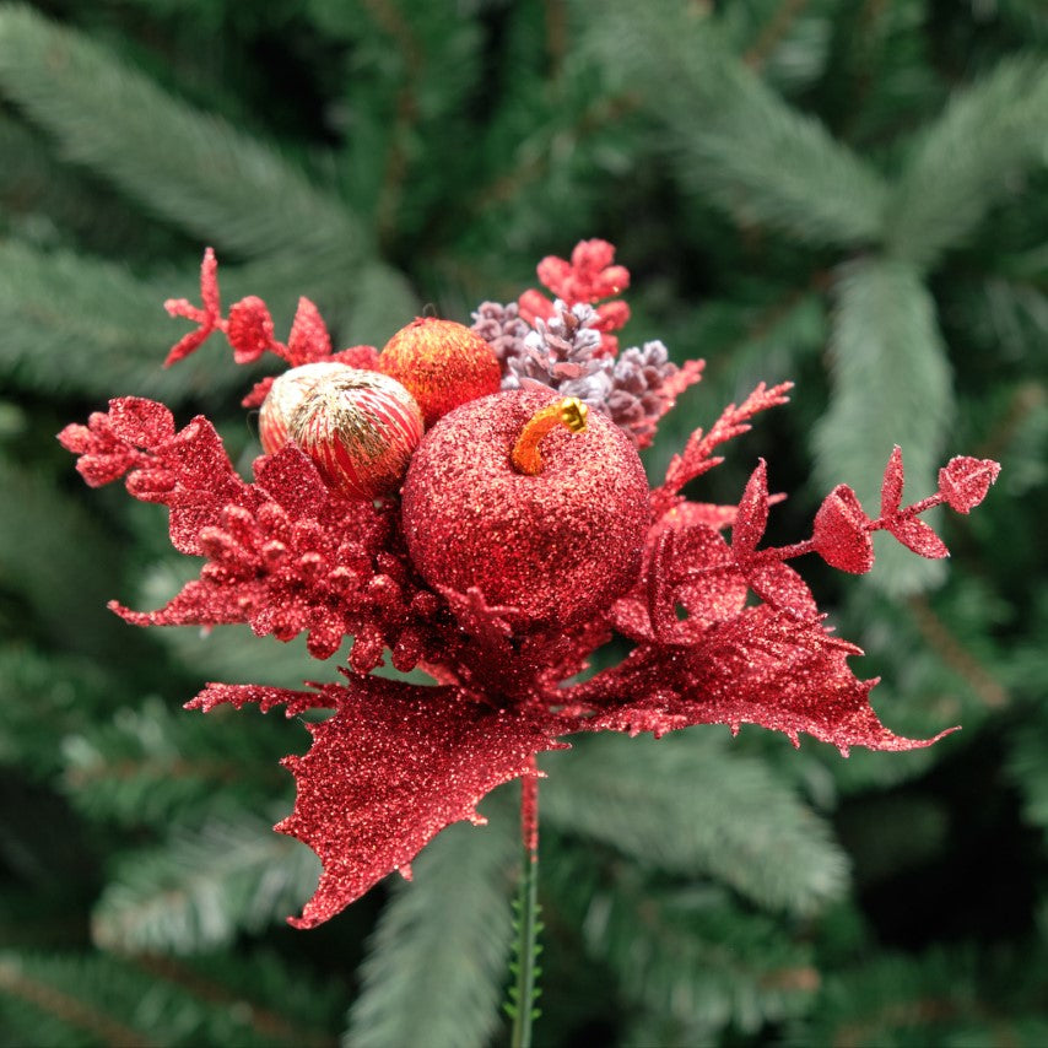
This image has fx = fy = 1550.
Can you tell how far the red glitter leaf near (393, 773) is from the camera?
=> Looks like 219 millimeters.
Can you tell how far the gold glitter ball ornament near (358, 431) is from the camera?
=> Looks like 226 millimeters.
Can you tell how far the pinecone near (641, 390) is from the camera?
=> Looks like 250 millimeters.
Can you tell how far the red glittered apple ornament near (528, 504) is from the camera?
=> Looks like 214 millimeters.
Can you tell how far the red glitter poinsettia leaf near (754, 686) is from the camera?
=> Looks like 229 millimeters.
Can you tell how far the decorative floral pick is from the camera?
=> Looks like 216 millimeters.
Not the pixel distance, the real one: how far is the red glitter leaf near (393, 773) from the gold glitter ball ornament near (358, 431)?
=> Straight line: 50 millimeters.
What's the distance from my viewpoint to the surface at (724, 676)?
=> The camera is 231 millimeters from the surface at (724, 676).
